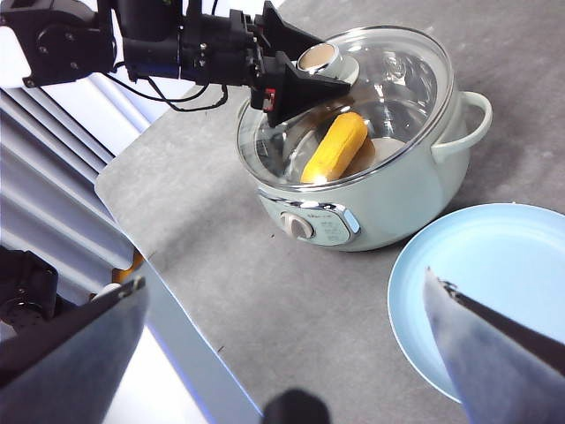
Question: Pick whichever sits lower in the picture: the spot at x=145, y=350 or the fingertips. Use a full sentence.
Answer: In the picture, the spot at x=145, y=350 appears lower than the fingertips.

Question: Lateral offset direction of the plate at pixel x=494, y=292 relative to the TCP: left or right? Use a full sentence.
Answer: To grasp the plate at pixel x=494, y=292, the jaws have to slide right.

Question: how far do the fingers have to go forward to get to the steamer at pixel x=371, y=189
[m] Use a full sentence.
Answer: For the fingertips to be even with the steamer at pixel x=371, y=189, the arm must advance 0.228 m.

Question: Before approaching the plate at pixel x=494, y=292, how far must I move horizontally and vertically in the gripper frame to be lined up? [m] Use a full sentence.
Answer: The in-plane displacement from the gripper axis to the plate at pixel x=494, y=292 amounts to 0.193 m right and 0.135 m down.

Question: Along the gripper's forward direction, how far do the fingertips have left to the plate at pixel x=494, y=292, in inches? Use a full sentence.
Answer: Only counting the approach direction, the plate at pixel x=494, y=292 is forward of the fingertip plane by 8.1 in.

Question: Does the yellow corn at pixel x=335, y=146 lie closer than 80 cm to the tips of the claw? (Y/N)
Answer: Y

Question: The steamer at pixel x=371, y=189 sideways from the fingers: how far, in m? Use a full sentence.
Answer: To line the gripper up with the steamer at pixel x=371, y=189, it needs to move 0.075 m right.

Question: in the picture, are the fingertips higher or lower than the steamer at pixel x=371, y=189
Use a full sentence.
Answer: The fingertips are lower in the picture.

